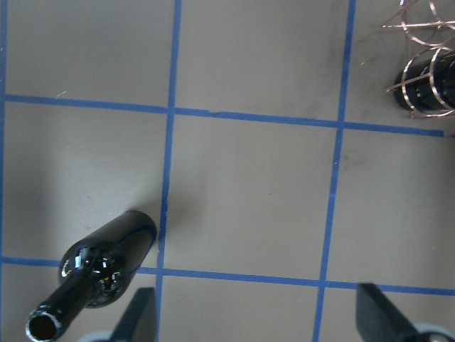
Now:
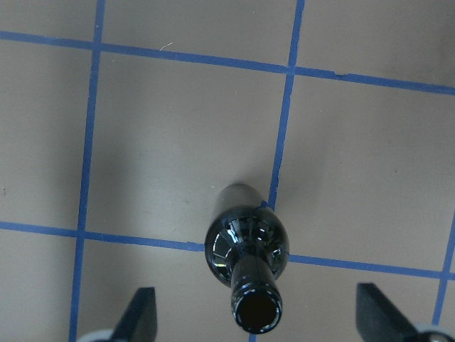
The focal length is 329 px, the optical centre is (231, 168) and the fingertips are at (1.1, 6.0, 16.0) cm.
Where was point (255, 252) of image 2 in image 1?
[88, 276]
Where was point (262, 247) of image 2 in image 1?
[95, 273]
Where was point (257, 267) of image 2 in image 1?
[68, 292]
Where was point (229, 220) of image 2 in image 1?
[82, 247]
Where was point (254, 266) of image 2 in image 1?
[66, 291]
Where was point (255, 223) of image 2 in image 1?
[100, 253]
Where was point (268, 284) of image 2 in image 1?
[56, 308]
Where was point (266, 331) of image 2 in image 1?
out of view
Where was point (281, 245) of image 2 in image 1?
[121, 269]
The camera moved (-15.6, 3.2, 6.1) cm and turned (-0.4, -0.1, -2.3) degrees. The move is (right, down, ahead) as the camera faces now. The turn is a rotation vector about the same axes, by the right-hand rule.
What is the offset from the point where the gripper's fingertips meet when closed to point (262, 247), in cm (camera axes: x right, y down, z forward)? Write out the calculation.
Same point in image 1: (95, 273)
Lens distortion: small
Corrected for the turn = (95, 273) rotated by (0.4, 0.1, 2.3) degrees = (92, 265)
Disparity in x = 92 - 262 = -170 px
Pixels from centre = 92 - 231 = -139 px
Depth = (focal length · move right - pixels from centre · move ahead) / disparity = (329 · (-15.6) - (-139) · 6.1) / (-170) = (-5132.4 - (-847.9)) / (-170) = -4284.5 / (-170) = 25.2 cm
Right of the camera = (x - centre x) · depth / focal length = (262 - 231) · 25.2 / 329 = 2.4 cm
Down from the camera = (y - centre y) · depth / focal length = (247 - 168) · 25.2 / 329 = 6.1 cm
Offset = (right, down, depth) - fingertips = (2.4, 6.1, 25.2) - (1.1, 6.0, 16.0) = (1.3, 0.1, 9.2) cm
Between the fingers? no
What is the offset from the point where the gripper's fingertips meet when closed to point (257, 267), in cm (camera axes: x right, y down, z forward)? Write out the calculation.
Same point in image 1: (68, 292)
Lens distortion: small
Corrected for the turn = (68, 292) rotated by (0.4, 0.1, 2.3) degrees = (64, 283)
Disparity in x = 64 - 257 = -193 px
Pixels from centre = 64 - 231 = -167 px
Depth = (focal length · move right - pixels from centre · move ahead) / disparity = (329 · (-15.6) - (-167) · 6.1) / (-193) = (-5132.4 - (-1018.7)) / (-193) = -4113.7 / (-193) = 21.3 cm
Right of the camera = (x - centre x) · depth / focal length = (257 - 231) · 21.3 / 329 = 1.7 cm
Down from the camera = (y - centre y) · depth / focal length = (267 - 168) · 21.3 / 329 = 6.4 cm
Offset = (right, down, depth) - fingertips = (1.7, 6.4, 21.3) - (1.1, 6.0, 16.0) = (0.6, 0.4, 5.3) cm
Between the fingers? no
